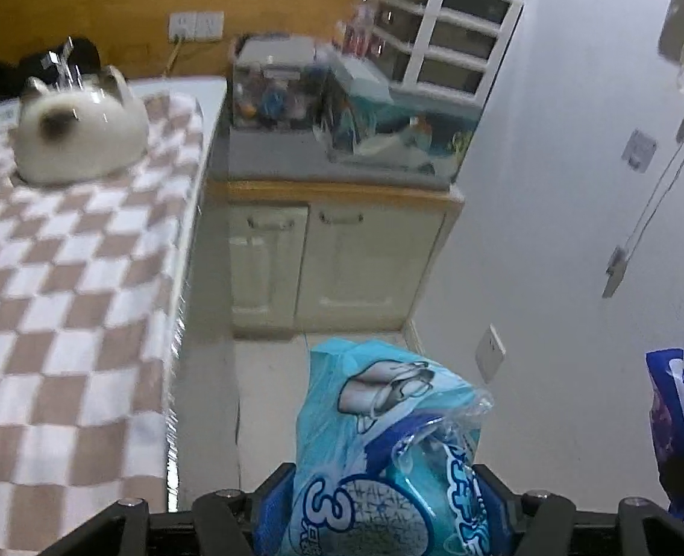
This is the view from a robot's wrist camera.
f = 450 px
### Of the two, the point at <304, 193> and the crumpled light-blue snack wrapper at <385, 460>, which is closest to the camera?
crumpled light-blue snack wrapper at <385, 460>

### If I'm looking through this camera, how far away is the checkered table at <54, 351> in mm? Leave out the unit.
264

### Quick one: the point at <439, 41> or the point at <295, 155>, which is farther out from the camera?
point at <295, 155>

### I need to know: is the point at <351, 249> over 2000 mm from the camera? True or false?
false

### Tell me the distance between the camera and the fish tank at <404, 134>. Give it in mm. Leave out the unit.
993

### At what distance from the camera does the low cabinet at <337, 255> appear in mm? Leave out the unit.
1139

